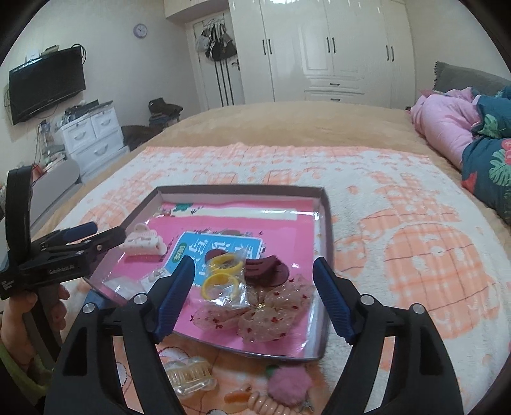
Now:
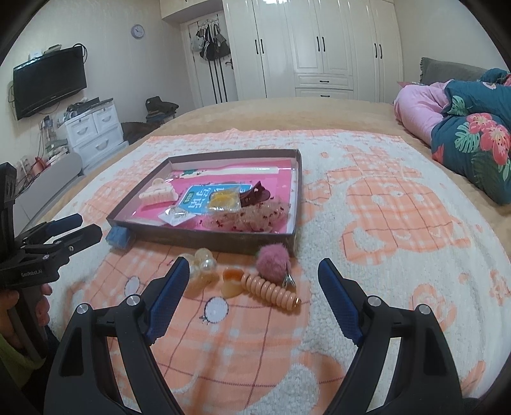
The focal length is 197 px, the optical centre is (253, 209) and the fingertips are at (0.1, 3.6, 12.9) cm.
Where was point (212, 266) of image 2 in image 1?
[211, 384]
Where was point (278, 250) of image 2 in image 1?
[297, 379]
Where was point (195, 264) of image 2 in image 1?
[188, 378]
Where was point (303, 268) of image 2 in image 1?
[326, 382]
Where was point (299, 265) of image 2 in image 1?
[321, 377]
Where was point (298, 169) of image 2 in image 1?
[324, 218]
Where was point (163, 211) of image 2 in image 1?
[148, 274]
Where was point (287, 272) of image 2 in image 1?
[307, 398]
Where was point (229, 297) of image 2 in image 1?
[233, 412]
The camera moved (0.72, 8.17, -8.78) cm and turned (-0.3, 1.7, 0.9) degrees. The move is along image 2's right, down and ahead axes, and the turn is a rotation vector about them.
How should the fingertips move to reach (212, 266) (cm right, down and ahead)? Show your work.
In image 1: (211, 384)
Lens distortion: too large to triangulate
Estimated depth ≈ 19.4 cm
Right of the camera ≈ -4.2 cm
Down from the camera ≈ 5.9 cm
From the fingertips = (right, down, depth) - fingertips = (-4.2, 5.9, 19.4) - (0.1, 3.6, 12.9) = (-4.3, 2.3, 6.5) cm
Between the fingers? no
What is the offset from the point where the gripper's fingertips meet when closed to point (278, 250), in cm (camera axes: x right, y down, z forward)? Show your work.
In image 1: (297, 379)
Lens distortion: too large to triangulate
Estimated depth ≈ 18.9 cm
Right of the camera = (x - centre x) * depth / focal length = (278 - 253) * 18.9 / 197 = 2.4 cm
Down from the camera = (y - centre y) * depth / focal length = (250 - 209) * 18.9 / 197 = 3.9 cm
From the fingertips = (right, down, depth) - fingertips = (2.4, 3.9, 18.9) - (0.1, 3.6, 12.9) = (2.3, 0.3, 6.0) cm
Between the fingers? no
